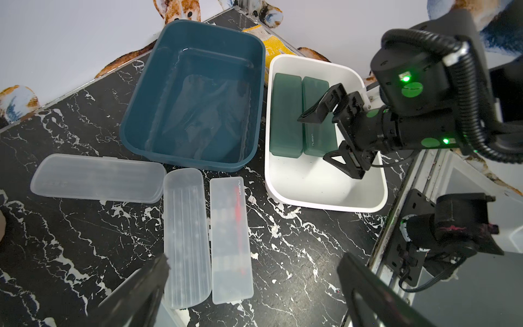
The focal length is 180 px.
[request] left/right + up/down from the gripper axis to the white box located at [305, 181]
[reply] Right: 11.1 cm, down: 13.9 cm
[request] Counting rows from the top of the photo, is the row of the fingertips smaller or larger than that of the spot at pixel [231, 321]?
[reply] Smaller
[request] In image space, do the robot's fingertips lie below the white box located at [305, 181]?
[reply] Yes
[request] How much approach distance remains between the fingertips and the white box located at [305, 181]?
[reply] Approximately 28.2 cm
